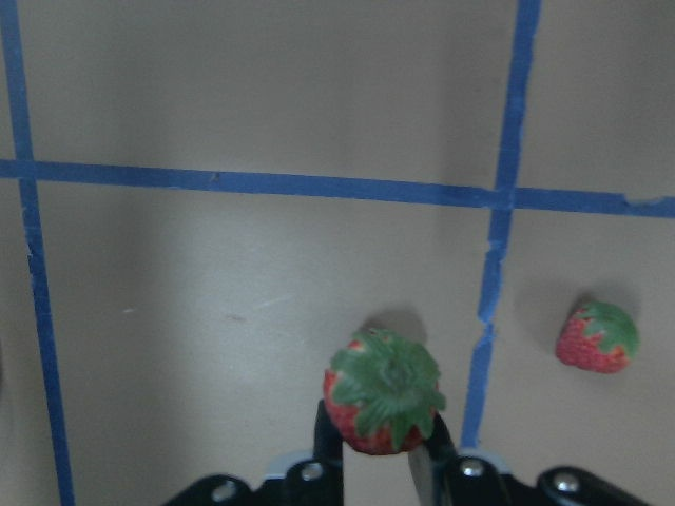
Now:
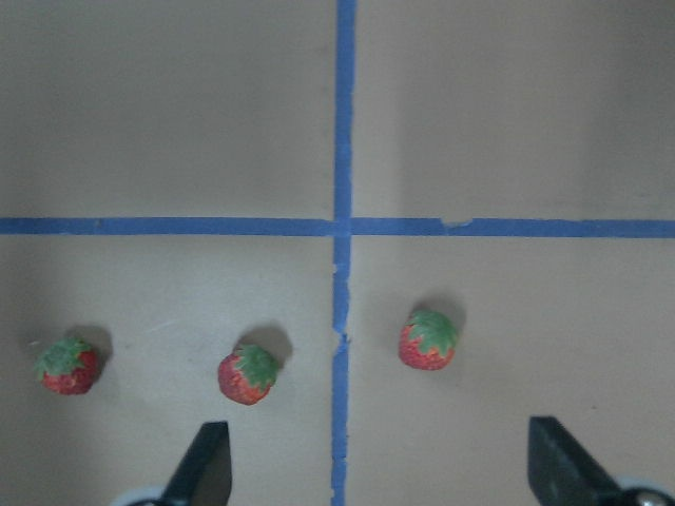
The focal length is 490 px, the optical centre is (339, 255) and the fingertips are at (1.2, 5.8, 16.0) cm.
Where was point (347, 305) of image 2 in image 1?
[498, 290]
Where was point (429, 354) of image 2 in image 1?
[611, 355]
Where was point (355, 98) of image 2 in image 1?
[538, 42]
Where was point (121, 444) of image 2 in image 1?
[217, 430]
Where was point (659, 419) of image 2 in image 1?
out of view
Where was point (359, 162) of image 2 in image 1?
[533, 121]
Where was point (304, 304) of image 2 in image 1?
[446, 285]
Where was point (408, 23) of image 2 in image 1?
out of view
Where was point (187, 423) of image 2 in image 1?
[295, 411]
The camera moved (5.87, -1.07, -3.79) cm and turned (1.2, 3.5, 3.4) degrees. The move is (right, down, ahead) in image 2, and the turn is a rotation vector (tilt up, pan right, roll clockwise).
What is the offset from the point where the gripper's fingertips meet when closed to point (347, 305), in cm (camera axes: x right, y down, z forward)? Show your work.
Same point in image 1: (498, 290)
Lens distortion: small
With the camera's turn undone = (498, 290) rotated by (-1.2, -3.5, -3.4) degrees = (468, 291)
Shift in x = 468 - 347 = 121 px
Pixels from centre = 468 - 339 = 129 px
Depth = (focal length · move right - pixels from centre · move ahead) / shift = (490 · 5.87 - 129 · (-3.79)) / 121 = (2876.3 - (-488.91)) / 121 = 3365.21 / 121 = 27.8 cm
Right of the camera = (x - centre x) · depth / focal length = (347 - 339) · 27.8 / 490 = 0.5 cm
Down from the camera = (y - centre y) · depth / focal length = (305 - 255) · 27.8 / 490 = 2.8 cm
Offset = (right, down, depth) - fingertips = (0.5, 2.8, 27.8) - (1.2, 5.8, 16.0) = (-0.7, -3.0, 11.8) cm
Between the fingers? no
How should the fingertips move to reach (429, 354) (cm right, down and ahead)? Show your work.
Same point in image 1: (611, 355)
Lens distortion: small
With the camera's turn undone = (611, 355) rotated by (-1.2, -3.5, -3.4) degrees = (580, 347)
Shift in x = 580 - 429 = 151 px
Pixels from centre = 580 - 339 = 241 px
Depth = (focal length · move right - pixels from centre · move ahead) / shift = (490 · 5.87 - 241 · (-3.79)) / 151 = (2876.3 - (-913.39)) / 151 = 3789.69 / 151 = 25.1 cm
Right of the camera = (x - centre x) · depth / focal length = (429 - 339) · 25.1 / 490 = 4.6 cm
Down from the camera = (y - centre y) · depth / focal length = (354 - 255) · 25.1 / 490 = 5.1 cm
Offset = (right, down, depth) - fingertips = (4.6, 5.1, 25.1) - (1.2, 5.8, 16.0) = (3.4, -0.7, 9.1) cm
Between the fingers? no
